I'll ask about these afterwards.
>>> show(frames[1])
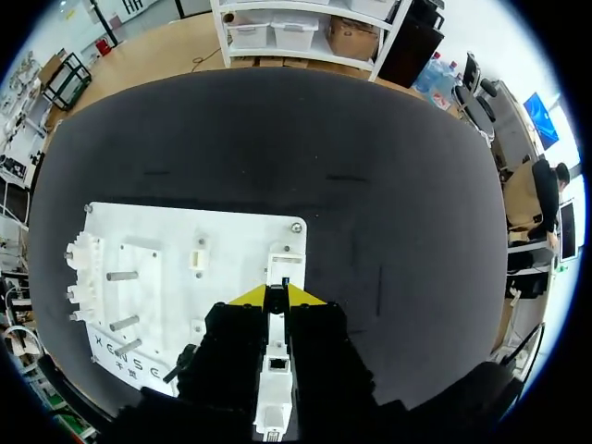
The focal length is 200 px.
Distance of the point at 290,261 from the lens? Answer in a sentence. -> The camera is 5.9 inches from the point at 290,261.
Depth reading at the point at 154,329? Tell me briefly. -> About 5.6 inches from the camera.
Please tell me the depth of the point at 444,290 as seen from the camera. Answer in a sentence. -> That's 6.9 inches.
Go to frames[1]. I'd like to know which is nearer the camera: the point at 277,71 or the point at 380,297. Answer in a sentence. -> It looks like the point at 380,297 is nearer.
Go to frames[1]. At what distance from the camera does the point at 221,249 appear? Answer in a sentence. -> I'd estimate 6.6 inches.
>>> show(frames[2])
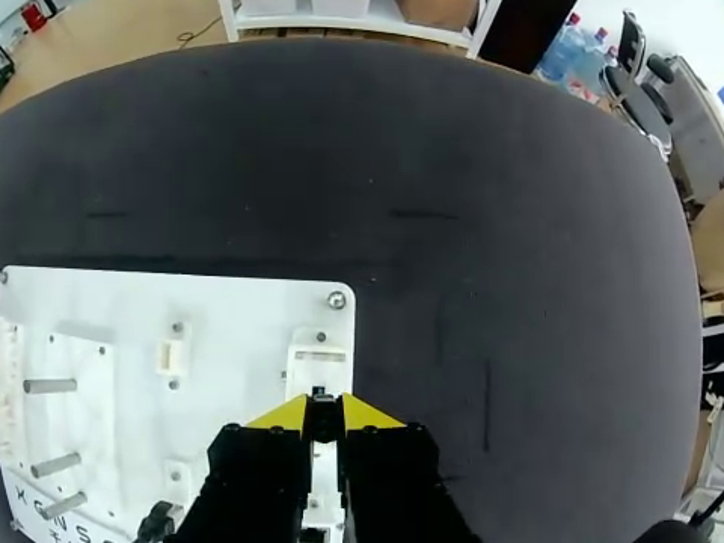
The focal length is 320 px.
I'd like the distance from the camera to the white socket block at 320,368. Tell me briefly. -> About 5.3 inches from the camera.
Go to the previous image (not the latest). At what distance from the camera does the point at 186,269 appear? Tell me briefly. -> 6.4 inches, roughly.
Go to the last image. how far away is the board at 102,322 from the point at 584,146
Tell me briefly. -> About 16.4 inches apart.
